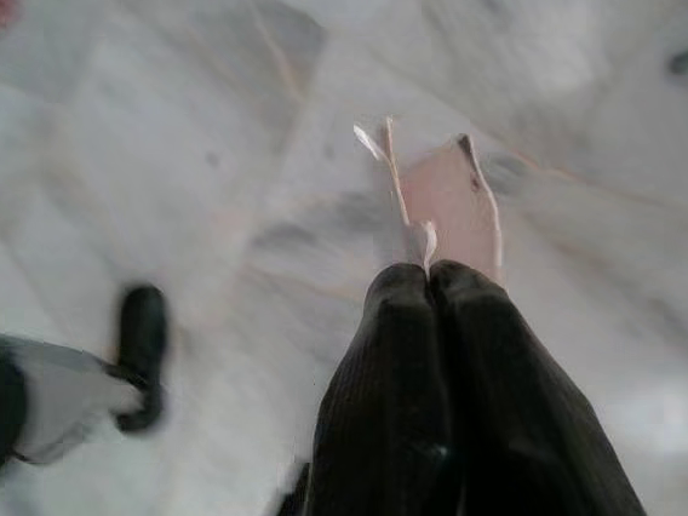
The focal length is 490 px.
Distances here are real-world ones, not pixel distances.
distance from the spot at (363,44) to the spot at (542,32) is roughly 0.255m
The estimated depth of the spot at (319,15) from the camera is 0.683m.
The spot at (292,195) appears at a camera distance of 0.667m.
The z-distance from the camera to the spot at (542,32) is 0.676m.
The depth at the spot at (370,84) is 0.674m.
